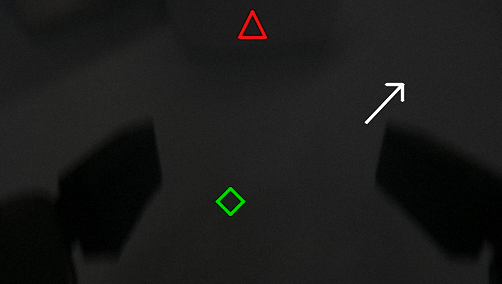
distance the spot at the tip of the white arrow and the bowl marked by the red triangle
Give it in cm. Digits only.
10.9

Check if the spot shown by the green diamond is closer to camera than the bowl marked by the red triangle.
Yes

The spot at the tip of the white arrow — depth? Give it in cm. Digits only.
17.5

